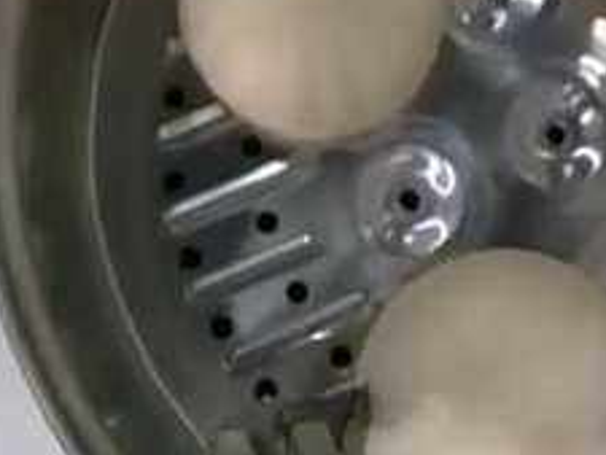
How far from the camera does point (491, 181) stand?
0.874ft

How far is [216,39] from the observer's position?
0.774 feet

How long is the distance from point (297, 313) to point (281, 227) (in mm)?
26

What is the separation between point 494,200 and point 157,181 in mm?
101

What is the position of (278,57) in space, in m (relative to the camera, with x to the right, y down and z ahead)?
(-0.005, -0.044, 0.231)

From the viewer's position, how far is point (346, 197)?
27.0 cm

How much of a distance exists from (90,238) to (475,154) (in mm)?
113

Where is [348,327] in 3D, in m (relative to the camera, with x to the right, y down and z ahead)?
(0.015, 0.030, 0.269)

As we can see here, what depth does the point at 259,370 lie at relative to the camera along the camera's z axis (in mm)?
270

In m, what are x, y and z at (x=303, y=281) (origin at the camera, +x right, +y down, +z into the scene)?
(0.001, 0.016, 0.271)

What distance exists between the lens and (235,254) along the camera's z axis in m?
0.273

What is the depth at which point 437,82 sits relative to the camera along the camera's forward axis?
0.268m

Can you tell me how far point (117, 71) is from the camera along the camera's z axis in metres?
0.268

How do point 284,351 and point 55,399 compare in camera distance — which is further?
point 284,351

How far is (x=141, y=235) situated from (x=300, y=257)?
0.151 ft

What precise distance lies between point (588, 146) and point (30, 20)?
0.160 m

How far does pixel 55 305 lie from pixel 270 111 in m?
0.072

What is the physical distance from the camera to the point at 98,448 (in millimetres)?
233

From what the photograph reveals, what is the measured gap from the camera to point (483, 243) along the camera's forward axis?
0.266 meters
